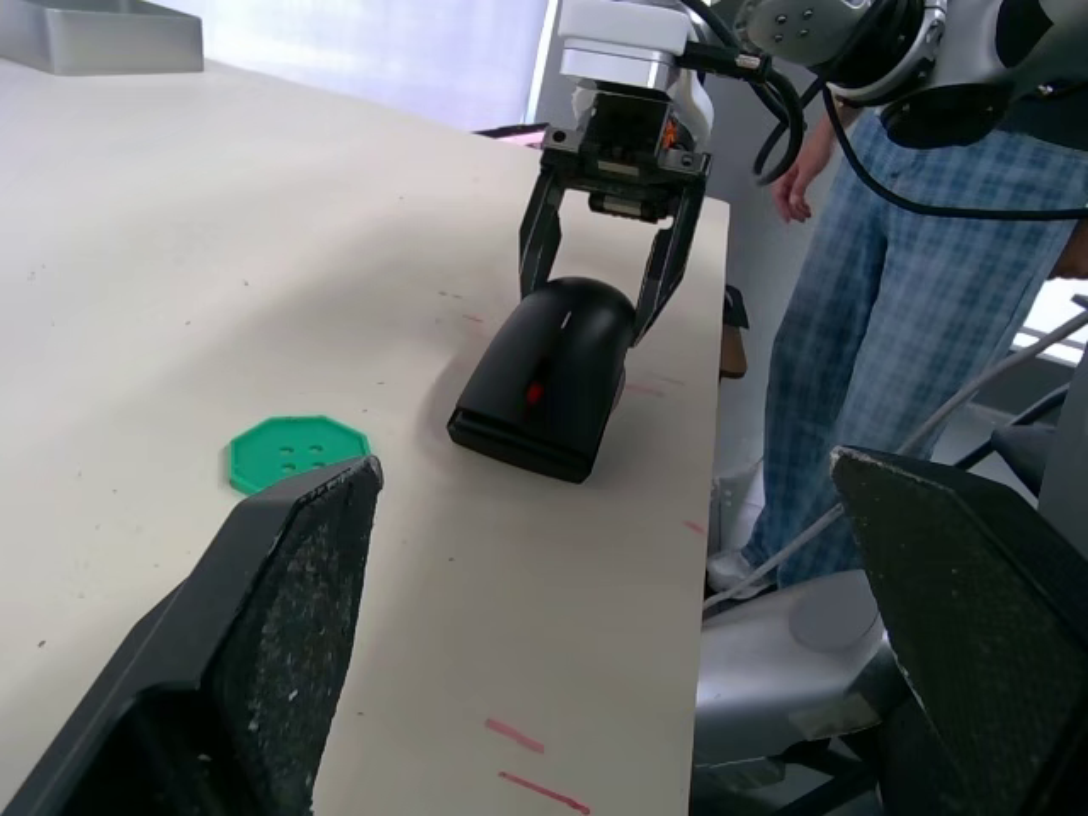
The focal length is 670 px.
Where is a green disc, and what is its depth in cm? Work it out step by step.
Location: (277, 449)
Opposite edges: (230, 466), (346, 427)
Size in the image = √((346 − 230)² + (466 − 427)²) = 122 px
Physical size ≈ 4.2 cm
Depth = focal length × physical size / size in the image = 670 × 4.2 / 122 = 23.1 cm
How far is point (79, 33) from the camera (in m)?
0.57
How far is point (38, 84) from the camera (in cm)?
55.3
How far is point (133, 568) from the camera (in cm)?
17.7
